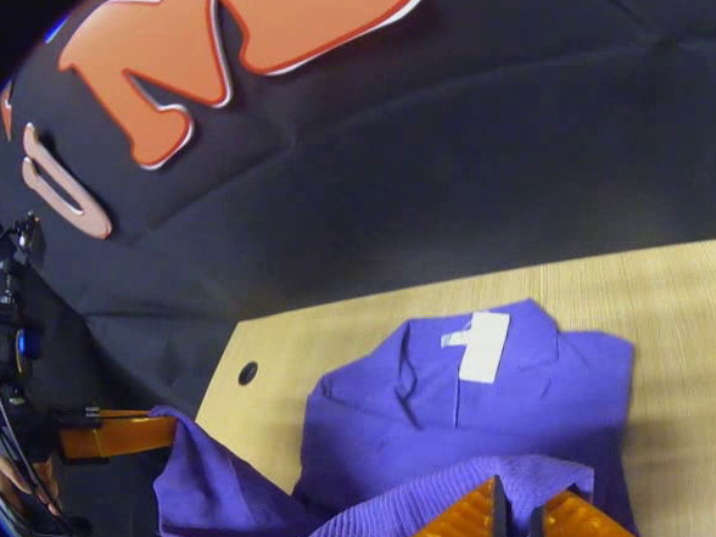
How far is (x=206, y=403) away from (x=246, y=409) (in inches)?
6.28

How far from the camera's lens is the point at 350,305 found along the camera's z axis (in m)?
0.671

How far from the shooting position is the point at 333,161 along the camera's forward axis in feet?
1.251

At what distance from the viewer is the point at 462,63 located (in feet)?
0.847

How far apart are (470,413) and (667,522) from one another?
23.7 cm

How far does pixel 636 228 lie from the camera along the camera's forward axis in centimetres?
37.2

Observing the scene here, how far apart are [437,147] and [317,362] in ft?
1.362

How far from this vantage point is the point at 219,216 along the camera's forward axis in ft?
1.616

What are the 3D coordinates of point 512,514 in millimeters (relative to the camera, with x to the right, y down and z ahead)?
(44, 92, 98)

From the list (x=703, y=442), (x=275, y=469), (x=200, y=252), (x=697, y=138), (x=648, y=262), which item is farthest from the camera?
(x=200, y=252)

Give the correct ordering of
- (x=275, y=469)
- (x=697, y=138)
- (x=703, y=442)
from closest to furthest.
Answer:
(x=703, y=442) < (x=697, y=138) < (x=275, y=469)

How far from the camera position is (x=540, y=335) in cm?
39.2

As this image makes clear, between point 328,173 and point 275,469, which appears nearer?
point 328,173

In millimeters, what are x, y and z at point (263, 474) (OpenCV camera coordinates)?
(-163, 316, 490)

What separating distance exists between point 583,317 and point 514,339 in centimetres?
8.8

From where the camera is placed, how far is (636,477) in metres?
0.222

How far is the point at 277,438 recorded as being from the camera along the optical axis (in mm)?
528

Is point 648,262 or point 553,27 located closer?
point 553,27

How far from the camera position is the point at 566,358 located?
1.149 ft

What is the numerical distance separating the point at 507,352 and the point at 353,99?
336 mm

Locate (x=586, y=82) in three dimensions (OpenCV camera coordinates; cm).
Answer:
(15.7, -17.5, 23.9)

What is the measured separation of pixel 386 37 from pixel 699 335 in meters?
0.432

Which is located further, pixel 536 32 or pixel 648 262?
pixel 648 262
